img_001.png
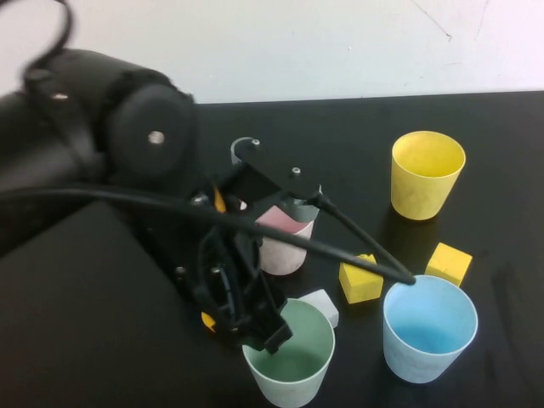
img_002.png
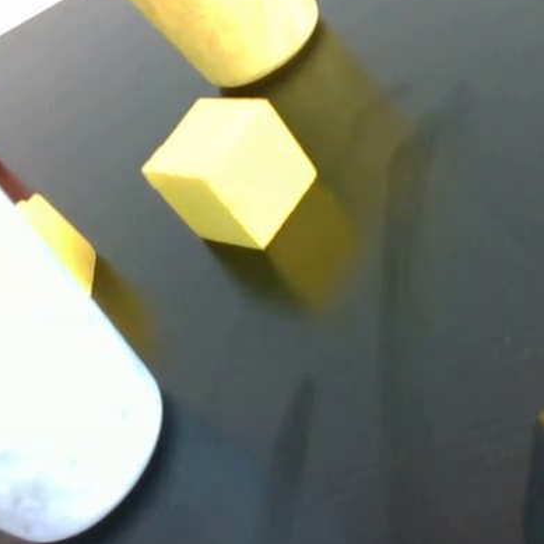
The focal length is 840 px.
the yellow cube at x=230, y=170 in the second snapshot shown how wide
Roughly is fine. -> 42 mm
